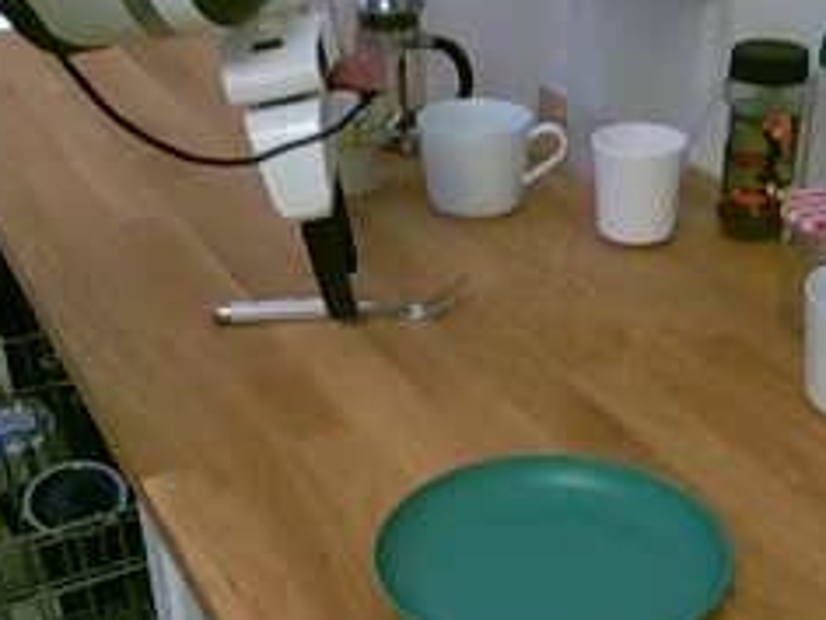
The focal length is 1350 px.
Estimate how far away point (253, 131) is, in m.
0.875
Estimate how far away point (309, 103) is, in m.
0.875
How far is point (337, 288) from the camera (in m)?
0.983
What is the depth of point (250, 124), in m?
0.876
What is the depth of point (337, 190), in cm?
103.7
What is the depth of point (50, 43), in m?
0.854
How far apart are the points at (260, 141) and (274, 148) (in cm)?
1.0
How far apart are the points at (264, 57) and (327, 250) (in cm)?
14.2
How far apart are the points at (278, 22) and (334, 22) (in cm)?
4.5
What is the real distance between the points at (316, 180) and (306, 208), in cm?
2.1
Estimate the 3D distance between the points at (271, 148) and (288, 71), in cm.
5.0
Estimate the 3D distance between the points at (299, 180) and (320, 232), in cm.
6.6
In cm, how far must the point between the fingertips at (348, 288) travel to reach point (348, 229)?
5.1
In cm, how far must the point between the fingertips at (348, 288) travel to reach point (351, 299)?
5.2
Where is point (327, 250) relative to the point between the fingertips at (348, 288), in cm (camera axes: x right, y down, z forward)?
-0.5, -1.5, -7.9
